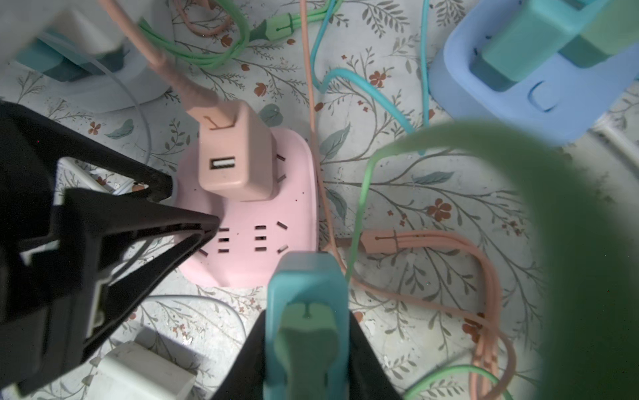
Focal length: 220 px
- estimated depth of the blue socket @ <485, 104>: 14.0 cm
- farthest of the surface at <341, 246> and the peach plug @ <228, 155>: the surface at <341, 246>
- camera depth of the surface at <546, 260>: 15.1 cm
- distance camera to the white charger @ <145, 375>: 15.0 cm
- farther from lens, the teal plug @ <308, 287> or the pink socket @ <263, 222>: the pink socket
